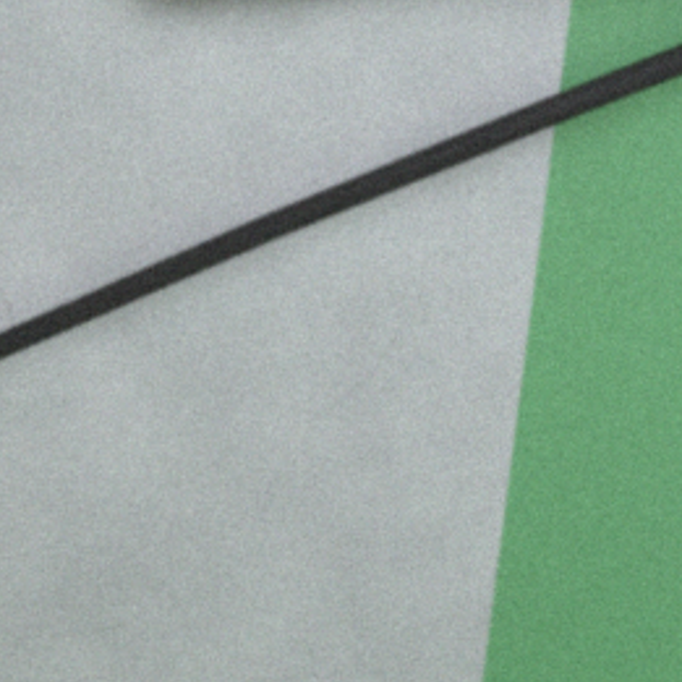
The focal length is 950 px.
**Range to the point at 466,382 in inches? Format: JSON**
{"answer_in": 7.5}

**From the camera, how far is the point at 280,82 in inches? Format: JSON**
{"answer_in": 6.1}

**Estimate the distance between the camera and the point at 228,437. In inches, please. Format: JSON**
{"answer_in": 7.5}

